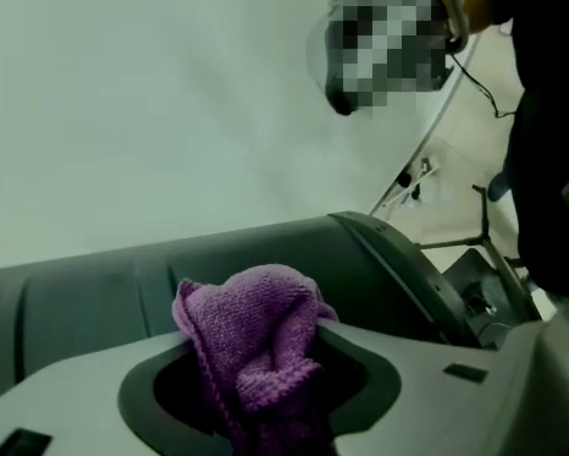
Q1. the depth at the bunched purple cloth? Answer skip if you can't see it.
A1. 8.3cm

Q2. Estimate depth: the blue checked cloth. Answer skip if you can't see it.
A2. skip

